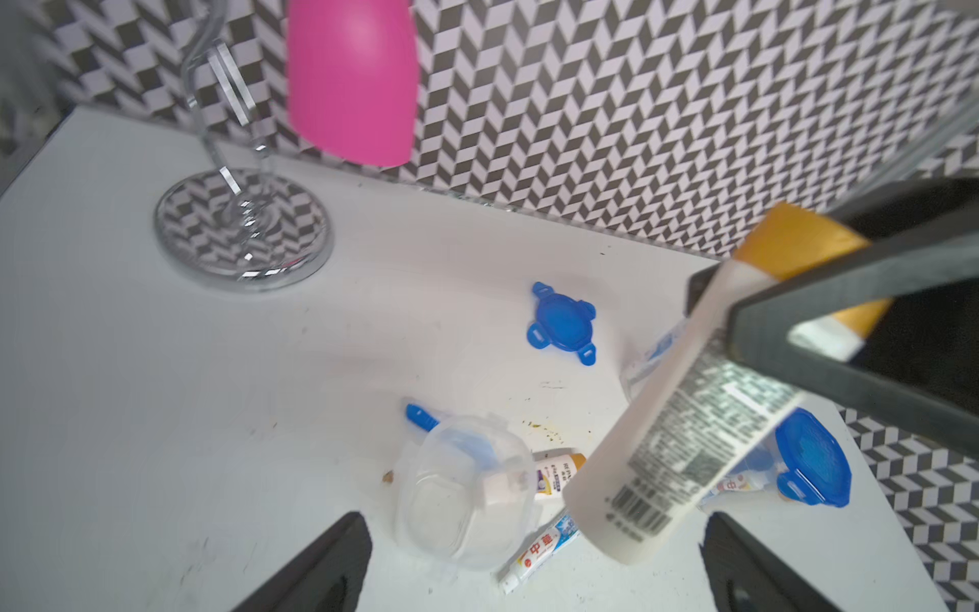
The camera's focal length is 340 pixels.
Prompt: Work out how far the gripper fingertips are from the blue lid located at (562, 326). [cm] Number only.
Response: 38.6

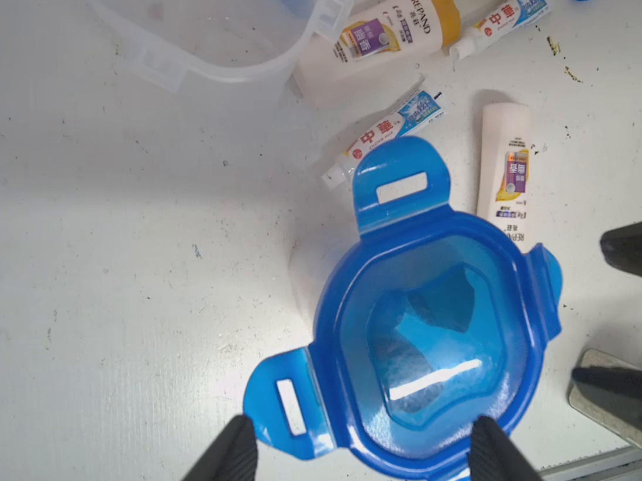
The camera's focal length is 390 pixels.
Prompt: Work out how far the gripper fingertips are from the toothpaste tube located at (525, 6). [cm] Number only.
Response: 31.4

